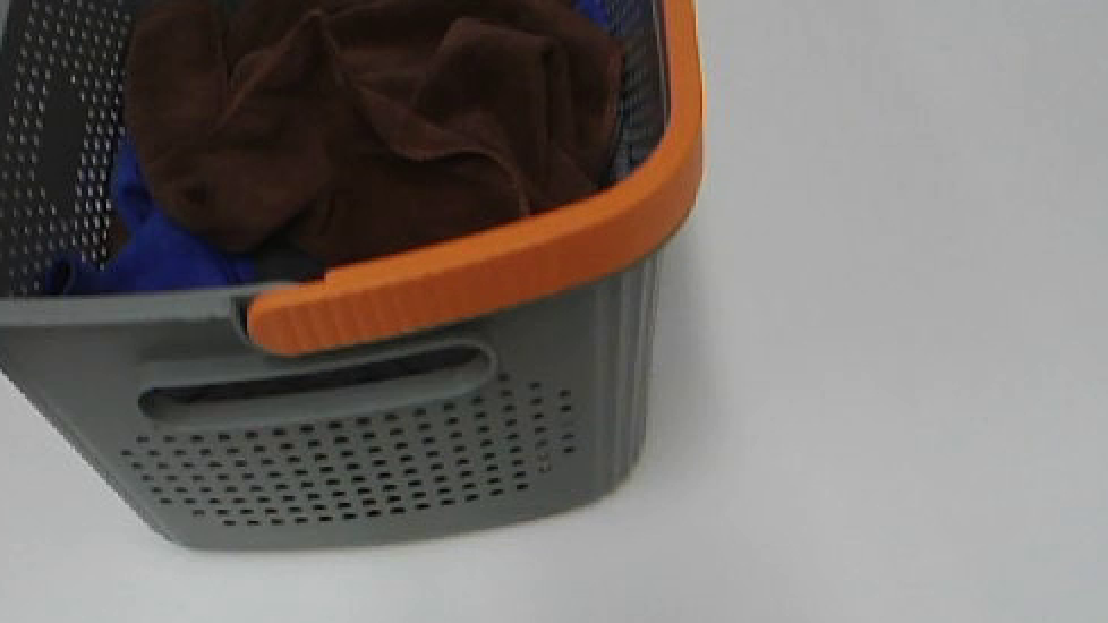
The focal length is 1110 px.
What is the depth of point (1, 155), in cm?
44.1
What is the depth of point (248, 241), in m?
0.492
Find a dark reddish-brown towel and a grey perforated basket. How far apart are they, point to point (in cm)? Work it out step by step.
Dark reddish-brown towel: at (354, 118), depth ~ 48.9 cm
Grey perforated basket: at (501, 417), depth ~ 40.2 cm
Gap across the image ~ 14.6 cm
Depth gap = 48.9 - 40.2 = 8.7 cm
Total distance = sqrt(gap across the image**2 + depth gap**2) = sqrt(14.6**2 + 8.7**2) = 17.0 cm
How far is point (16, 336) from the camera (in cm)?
34.8
